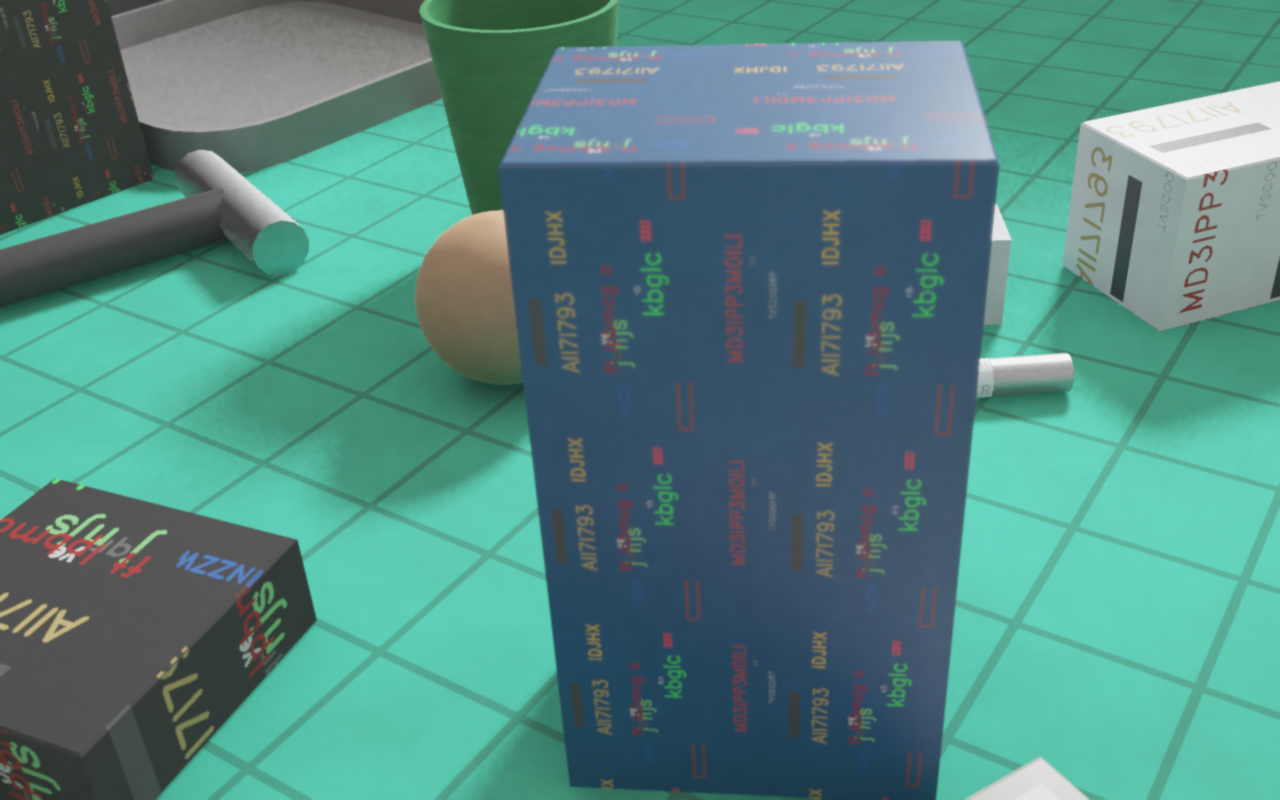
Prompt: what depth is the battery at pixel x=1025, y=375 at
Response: 493 mm

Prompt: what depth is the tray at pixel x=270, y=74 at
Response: 851 mm

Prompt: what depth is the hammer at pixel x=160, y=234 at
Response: 621 mm

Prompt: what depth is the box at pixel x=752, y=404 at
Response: 283 mm

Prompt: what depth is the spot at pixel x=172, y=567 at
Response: 388 mm

